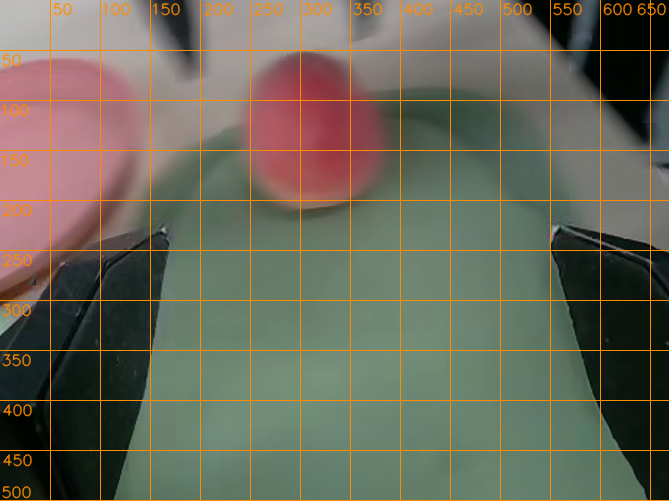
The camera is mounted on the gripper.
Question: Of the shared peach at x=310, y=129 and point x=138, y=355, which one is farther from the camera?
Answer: Checking point x=138, y=355 against the shared peach at x=310, y=129, the farther from the camera turns out to be the shared peach at x=310, y=129.

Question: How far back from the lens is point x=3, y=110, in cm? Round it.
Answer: The range from the camera to point x=3, y=110 is 37 cm.

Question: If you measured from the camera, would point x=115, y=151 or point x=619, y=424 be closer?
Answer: Between point x=115, y=151 and point x=619, y=424, the one that comes first in depth is point x=619, y=424.

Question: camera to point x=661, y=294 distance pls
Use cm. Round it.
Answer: From the viewpoint of this photo, point x=661, y=294 is 7 cm away.

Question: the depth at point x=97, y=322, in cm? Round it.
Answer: Point x=97, y=322 lies at roughly 7 cm from the camera.

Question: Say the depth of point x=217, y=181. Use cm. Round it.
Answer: The distance from the camera to point x=217, y=181 is 29 cm.

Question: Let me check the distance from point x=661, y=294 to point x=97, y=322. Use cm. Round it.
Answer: The distance separating point x=661, y=294 and point x=97, y=322 is roughly 7 cm.

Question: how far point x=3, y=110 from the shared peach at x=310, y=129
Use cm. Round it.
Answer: Measured point to point, point x=3, y=110 and the shared peach at x=310, y=129 are 25 cm apart.

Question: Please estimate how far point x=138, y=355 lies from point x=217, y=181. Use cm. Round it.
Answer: The distance of point x=138, y=355 from point x=217, y=181 is about 21 cm.

